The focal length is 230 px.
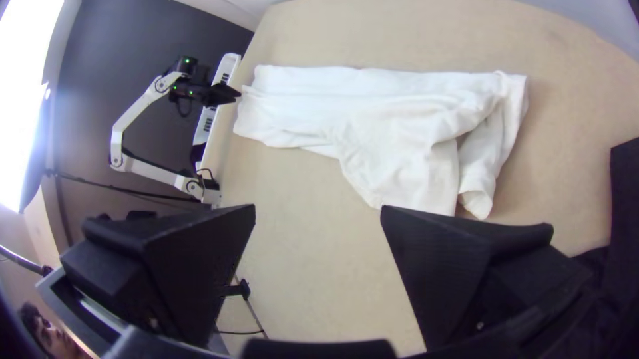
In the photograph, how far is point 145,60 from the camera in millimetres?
1122

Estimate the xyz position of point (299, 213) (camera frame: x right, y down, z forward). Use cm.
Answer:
(-3.5, 10.5, 38.7)

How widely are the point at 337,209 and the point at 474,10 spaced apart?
0.347m

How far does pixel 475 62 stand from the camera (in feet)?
0.686

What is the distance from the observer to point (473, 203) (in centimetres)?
18.0

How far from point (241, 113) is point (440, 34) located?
1.861 ft

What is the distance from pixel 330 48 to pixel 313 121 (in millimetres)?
152

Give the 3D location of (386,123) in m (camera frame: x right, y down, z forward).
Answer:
(0.077, -0.034, 0.257)

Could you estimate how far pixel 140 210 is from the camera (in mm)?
1115

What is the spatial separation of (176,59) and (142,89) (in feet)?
1.032

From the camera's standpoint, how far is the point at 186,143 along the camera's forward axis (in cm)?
134.9

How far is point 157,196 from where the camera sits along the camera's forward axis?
1203mm

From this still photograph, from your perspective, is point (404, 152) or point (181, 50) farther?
point (181, 50)

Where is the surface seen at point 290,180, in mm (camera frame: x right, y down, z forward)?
(-55, 52, 421)

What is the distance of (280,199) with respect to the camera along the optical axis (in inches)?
17.11

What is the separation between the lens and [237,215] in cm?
9.0

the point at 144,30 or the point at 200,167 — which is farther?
the point at 144,30

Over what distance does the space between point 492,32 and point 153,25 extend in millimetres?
1810

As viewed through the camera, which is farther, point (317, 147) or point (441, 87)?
point (317, 147)

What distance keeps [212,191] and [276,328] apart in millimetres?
465

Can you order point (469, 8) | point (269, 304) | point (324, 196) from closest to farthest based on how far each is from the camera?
point (469, 8) < point (324, 196) < point (269, 304)

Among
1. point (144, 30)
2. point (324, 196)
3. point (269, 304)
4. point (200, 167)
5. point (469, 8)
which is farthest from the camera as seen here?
point (144, 30)

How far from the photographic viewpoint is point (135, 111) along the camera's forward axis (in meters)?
0.509
